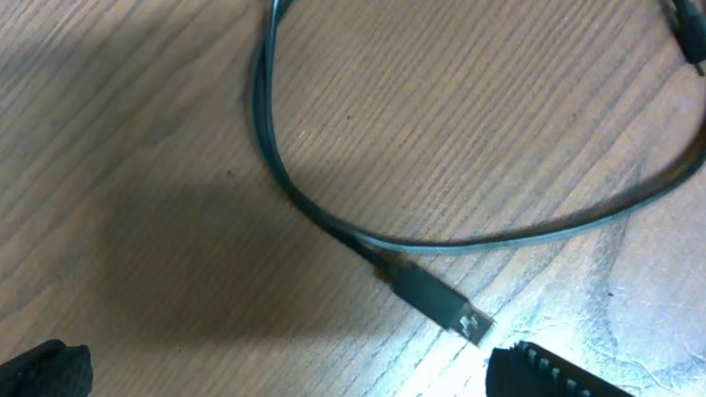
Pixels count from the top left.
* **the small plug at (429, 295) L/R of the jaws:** Right.
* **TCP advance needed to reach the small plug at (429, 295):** 3.3 in.
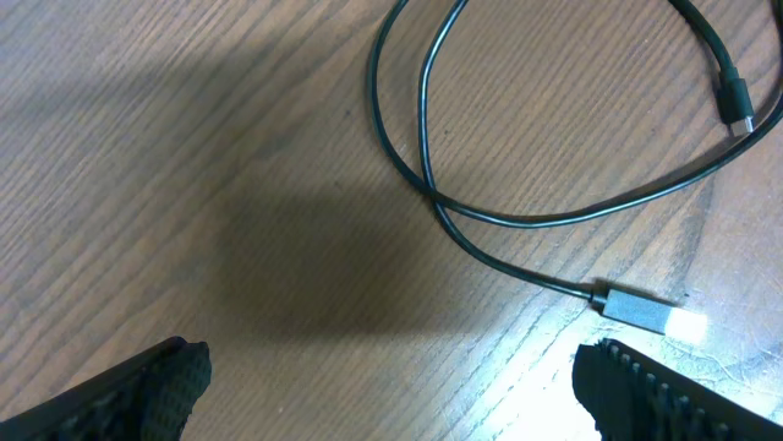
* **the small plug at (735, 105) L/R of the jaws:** Right.
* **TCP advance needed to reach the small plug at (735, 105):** 4.6 in.
